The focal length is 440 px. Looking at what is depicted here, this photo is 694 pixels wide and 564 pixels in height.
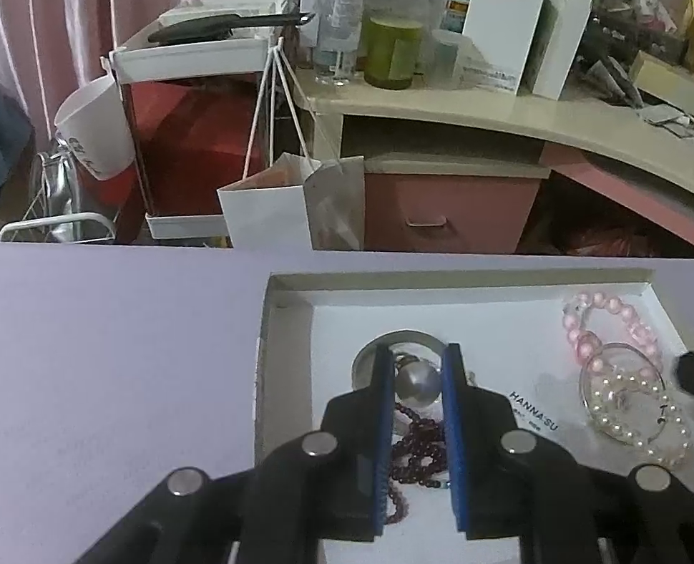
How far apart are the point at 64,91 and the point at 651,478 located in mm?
1066

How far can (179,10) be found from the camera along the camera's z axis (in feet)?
1.881

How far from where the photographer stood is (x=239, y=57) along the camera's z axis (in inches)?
17.60

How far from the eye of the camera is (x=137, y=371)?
0.801 feet

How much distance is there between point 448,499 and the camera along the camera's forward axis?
7.86 inches

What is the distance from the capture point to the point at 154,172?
0.560 meters

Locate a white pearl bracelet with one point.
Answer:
[642,415]

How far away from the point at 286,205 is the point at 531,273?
12.75 inches

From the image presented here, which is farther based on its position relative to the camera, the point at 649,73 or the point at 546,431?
the point at 649,73

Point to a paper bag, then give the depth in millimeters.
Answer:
(292,207), 524 millimeters

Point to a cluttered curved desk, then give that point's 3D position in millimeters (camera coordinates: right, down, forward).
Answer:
(492,107), at (203, -249, 566)

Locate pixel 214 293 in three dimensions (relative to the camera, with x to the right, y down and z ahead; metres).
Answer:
(-0.090, 0.008, 0.291)

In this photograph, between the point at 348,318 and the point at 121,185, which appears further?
the point at 121,185

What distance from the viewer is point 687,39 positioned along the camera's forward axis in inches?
27.25

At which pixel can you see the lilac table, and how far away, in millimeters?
[61,358], 243 millimeters

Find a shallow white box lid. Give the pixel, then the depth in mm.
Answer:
[287,358], 256 mm

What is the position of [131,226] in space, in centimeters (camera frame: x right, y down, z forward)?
(-33.7, -7.9, 62.0)

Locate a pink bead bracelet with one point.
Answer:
(605, 325)

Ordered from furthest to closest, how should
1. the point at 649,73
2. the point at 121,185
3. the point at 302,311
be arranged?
the point at 649,73
the point at 121,185
the point at 302,311

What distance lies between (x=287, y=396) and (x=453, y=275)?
13.0 cm

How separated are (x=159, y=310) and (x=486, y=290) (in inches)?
8.70

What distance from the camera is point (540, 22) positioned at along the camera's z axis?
0.567 m

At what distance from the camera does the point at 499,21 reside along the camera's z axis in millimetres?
531
